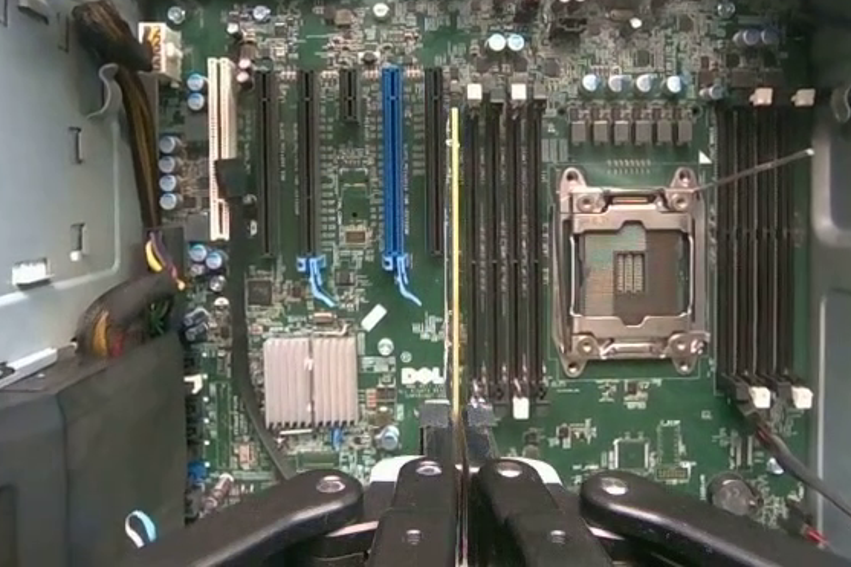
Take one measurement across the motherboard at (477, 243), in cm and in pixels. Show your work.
True size ≈ 30.6 cm
Edge pixels: (186, 258), (806, 228)
Size in the image = √((806 − 186)² + (258 − 228)²) = 621 px
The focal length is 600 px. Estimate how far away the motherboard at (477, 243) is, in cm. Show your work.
Distance from the camera = focal length × true size ÷ size in the image = 600 × 30.6 ÷ 621 = 29.6 cm
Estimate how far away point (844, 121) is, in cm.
27.7
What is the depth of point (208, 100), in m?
0.289
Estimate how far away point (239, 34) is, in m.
0.287
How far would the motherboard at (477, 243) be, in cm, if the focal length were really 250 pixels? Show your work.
Distance from the camera = focal length × true size ÷ size in the image = 250 × 30.6 ÷ 621 = 12.3 cm
